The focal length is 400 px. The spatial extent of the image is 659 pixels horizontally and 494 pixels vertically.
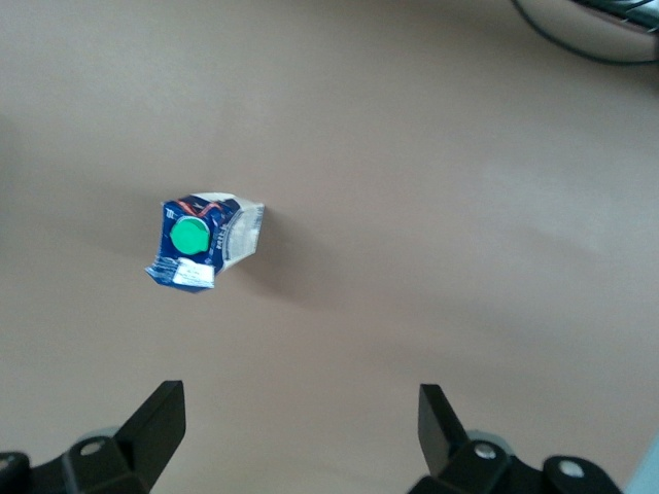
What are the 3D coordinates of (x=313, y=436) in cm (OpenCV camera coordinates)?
(-2.8, 28.8, 60.5)

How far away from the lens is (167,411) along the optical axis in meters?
0.133

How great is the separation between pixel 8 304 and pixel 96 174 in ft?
0.771

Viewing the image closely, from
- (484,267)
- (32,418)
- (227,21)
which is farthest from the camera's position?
(32,418)

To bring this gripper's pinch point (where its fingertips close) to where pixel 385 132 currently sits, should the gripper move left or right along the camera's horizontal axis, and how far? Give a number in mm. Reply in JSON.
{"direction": "right", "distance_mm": 82}

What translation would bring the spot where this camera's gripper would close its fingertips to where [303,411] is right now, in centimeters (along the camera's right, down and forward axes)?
(-3.3, 18.5, 43.4)

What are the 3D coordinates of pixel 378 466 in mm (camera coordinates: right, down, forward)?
(72, 339, 614)

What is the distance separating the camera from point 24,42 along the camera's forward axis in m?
0.511

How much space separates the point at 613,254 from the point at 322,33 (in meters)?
0.500

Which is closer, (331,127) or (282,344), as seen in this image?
(331,127)

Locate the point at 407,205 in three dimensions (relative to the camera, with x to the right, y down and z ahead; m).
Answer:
(0.103, -0.059, 0.545)

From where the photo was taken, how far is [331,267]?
1.838ft

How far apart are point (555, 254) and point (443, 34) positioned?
33.5 centimetres

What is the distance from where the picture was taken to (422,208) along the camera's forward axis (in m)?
0.546

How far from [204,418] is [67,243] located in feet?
1.058

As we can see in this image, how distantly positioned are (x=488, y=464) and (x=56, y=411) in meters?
0.705

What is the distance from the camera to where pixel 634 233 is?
1.809 feet

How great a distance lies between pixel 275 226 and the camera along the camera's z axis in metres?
0.550

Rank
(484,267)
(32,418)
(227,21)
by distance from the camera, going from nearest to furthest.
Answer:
(227,21)
(484,267)
(32,418)

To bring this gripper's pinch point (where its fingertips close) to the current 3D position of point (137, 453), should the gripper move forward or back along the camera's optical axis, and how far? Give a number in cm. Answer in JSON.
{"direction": "back", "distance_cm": 5.1}

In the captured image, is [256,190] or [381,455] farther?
[381,455]

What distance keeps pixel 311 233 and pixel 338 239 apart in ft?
0.125

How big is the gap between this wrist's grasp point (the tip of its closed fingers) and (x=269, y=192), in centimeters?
40.9

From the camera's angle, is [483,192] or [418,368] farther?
[418,368]

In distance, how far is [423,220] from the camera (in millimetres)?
549

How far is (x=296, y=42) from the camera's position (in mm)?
510

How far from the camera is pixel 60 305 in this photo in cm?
57.0
